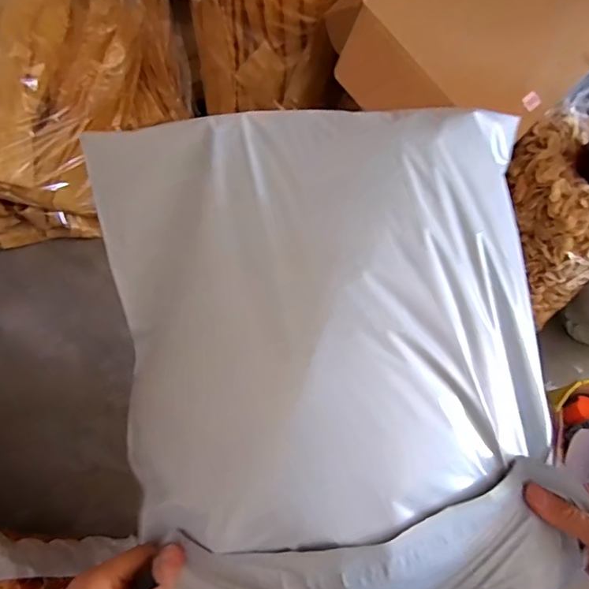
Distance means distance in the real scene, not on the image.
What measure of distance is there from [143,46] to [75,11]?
0.370ft

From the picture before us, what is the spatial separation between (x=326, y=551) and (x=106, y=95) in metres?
0.772

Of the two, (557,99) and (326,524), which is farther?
(557,99)

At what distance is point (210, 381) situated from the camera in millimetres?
304

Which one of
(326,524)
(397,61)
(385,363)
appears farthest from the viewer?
(397,61)

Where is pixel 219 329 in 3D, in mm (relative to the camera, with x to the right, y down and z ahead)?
(-50, 26, 318)

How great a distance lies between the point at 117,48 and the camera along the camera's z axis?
0.808m

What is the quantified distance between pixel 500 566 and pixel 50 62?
0.858 meters

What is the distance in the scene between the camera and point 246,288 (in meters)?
0.324

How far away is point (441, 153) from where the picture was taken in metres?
0.363

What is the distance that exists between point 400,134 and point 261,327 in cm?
17.8

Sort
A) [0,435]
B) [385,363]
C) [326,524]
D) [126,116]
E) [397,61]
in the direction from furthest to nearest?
[126,116] > [0,435] > [397,61] > [385,363] > [326,524]

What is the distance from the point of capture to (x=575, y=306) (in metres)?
0.769

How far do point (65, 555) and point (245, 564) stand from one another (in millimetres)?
460

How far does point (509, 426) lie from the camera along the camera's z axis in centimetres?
33.7

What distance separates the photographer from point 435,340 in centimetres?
31.6

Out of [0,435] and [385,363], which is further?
[0,435]

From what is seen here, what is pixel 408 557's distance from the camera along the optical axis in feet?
0.918

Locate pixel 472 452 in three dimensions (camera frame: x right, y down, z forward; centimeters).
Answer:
(12.3, 11.1, 31.7)

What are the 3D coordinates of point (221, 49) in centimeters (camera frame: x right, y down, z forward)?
(-11.1, -36.3, 78.2)

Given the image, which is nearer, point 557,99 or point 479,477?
point 479,477

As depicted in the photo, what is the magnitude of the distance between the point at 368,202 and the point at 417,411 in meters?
0.145

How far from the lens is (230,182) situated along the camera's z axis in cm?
35.1
